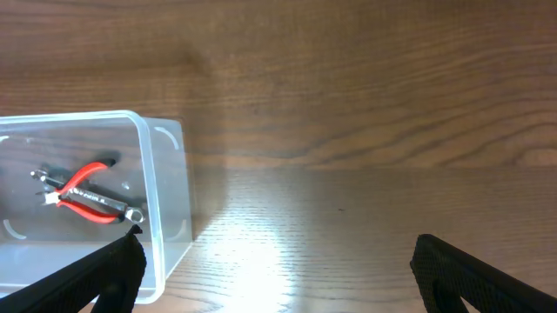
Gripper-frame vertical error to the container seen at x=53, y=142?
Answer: Down: 2.6 inches
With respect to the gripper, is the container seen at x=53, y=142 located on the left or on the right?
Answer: Left
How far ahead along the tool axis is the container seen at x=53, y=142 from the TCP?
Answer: About 10.5 inches
